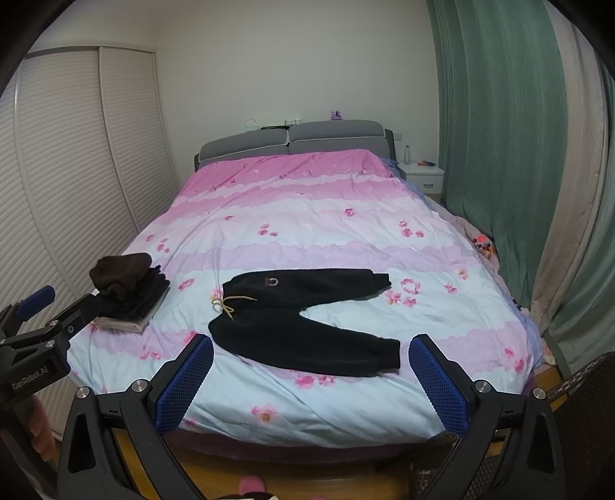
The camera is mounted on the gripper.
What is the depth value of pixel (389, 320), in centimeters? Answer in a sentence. Pixel (389, 320) appears at a camera distance of 59.3 cm.
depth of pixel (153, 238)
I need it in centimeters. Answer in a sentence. Pixel (153, 238) lies at roughly 110.2 cm from the camera.
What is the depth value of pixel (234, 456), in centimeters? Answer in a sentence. The z-distance from the camera to pixel (234, 456) is 52.5 cm.
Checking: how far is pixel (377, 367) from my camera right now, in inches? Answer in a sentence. Seen from the camera, pixel (377, 367) lies at a depth of 18.7 in.
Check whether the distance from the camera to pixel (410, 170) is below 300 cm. Yes.
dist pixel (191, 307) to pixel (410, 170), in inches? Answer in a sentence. Going straight from pixel (191, 307) to pixel (410, 170) covers 86.2 in.
